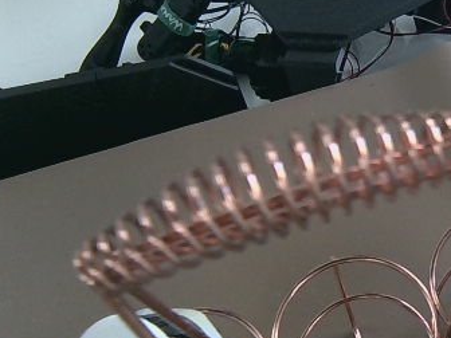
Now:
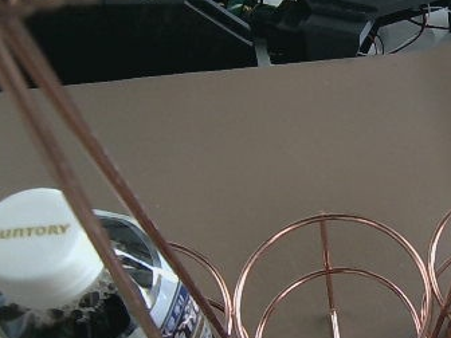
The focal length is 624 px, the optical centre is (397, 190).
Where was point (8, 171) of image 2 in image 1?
[41, 249]
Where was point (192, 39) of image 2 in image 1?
[181, 94]
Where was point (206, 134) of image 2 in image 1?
hidden
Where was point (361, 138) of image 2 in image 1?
hidden
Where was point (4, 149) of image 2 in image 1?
[33, 229]
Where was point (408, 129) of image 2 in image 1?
hidden
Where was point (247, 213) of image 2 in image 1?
[263, 252]
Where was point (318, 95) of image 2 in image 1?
[306, 128]
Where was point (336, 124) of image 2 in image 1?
hidden
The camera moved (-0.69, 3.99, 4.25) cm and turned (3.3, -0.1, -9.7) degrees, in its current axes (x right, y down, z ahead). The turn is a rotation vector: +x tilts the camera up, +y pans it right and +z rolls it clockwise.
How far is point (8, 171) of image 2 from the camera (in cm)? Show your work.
In image 1: (41, 249)
Lens distortion: small
Without the rotation = (41, 249) rotated by (-3.3, 0.1, 9.7) degrees = (33, 224)
Parallax in y = 224 − 171 = 53 px
Pixels from centre = 224 − 190 = 34 px
Depth = (focal length × move down − pixels from centre × move ahead) / parallax = (624 × 3.99 − 34 × 4.25) / 53 = (2489.76 − 144.5) / 53 = 2345.26 / 53 = 44.3 cm
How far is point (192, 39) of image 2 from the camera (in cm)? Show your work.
In image 1: (181, 94)
Lens distortion: small
Without the rotation = (181, 94) rotated by (-3.3, 0.1, 9.7) degrees = (200, 96)
Parallax in y = 96 − 39 = 57 px
Pixels from centre = 96 − 190 = -94 px
Depth = (focal length × move down − pixels from centre × move ahead) / parallax = (624 × 3.99 − (-94) × 4.25) / 57 = (2489.76 − (-399.5)) / 57 = 2889.26 / 57 = 50.7 cm
